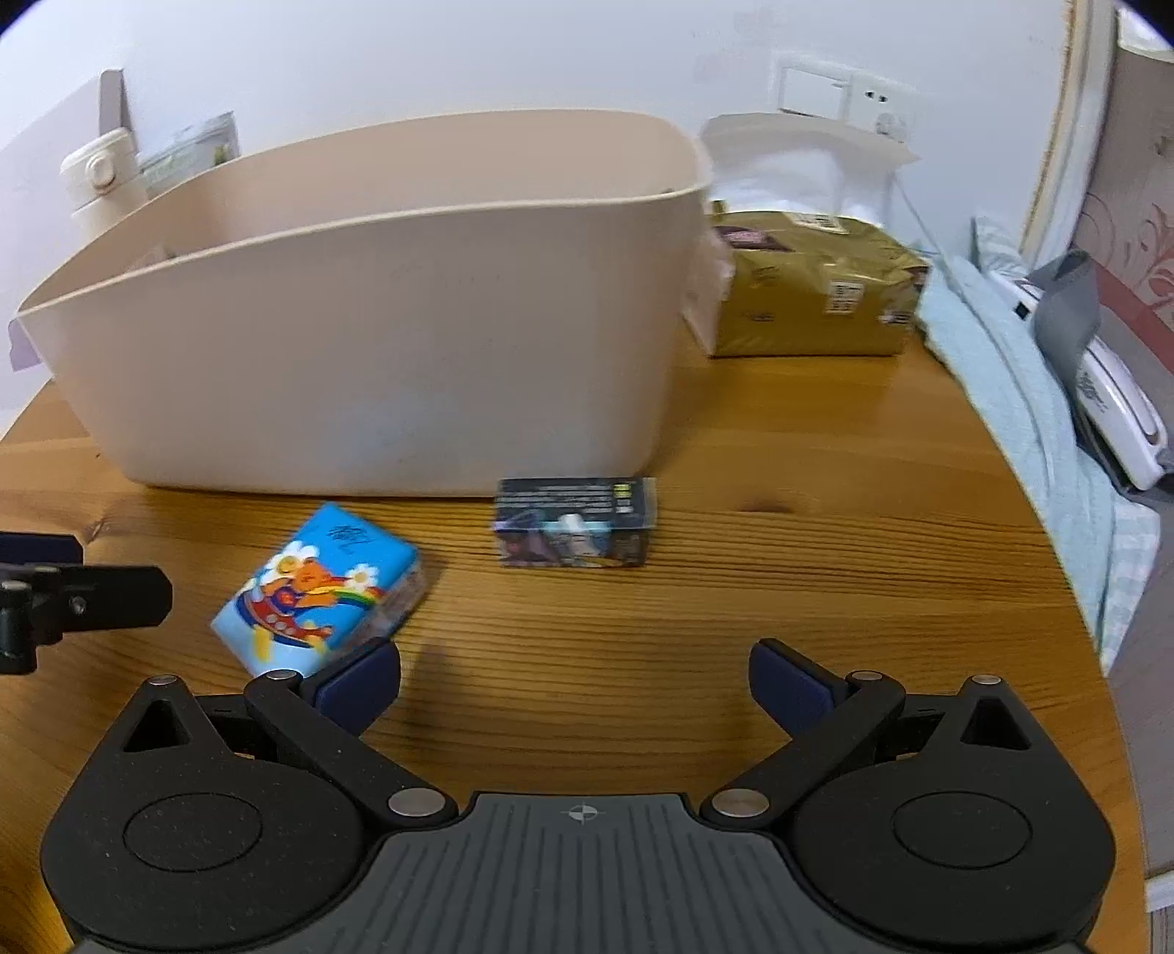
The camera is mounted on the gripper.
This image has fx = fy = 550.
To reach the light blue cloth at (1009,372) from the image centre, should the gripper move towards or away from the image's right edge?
towards
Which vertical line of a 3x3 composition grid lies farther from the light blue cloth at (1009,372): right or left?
left
